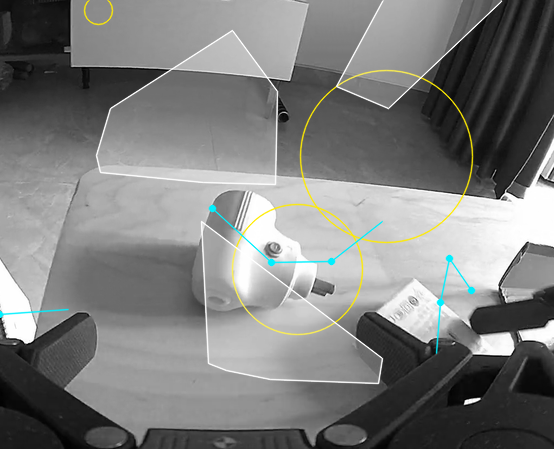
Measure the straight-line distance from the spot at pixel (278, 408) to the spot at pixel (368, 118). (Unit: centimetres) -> 140.2 cm
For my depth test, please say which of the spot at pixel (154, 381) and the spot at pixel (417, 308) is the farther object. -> the spot at pixel (417, 308)
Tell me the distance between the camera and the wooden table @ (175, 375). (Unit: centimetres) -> 19.0 cm
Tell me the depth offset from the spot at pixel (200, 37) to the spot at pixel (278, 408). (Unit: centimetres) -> -74.6 cm
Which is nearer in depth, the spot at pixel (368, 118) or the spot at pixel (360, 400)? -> the spot at pixel (360, 400)
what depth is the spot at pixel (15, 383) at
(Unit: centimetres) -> 6.8 cm
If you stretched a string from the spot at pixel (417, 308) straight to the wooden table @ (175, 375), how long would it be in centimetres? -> 14.2 cm
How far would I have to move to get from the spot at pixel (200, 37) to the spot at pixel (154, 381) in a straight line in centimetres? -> 94.0 cm
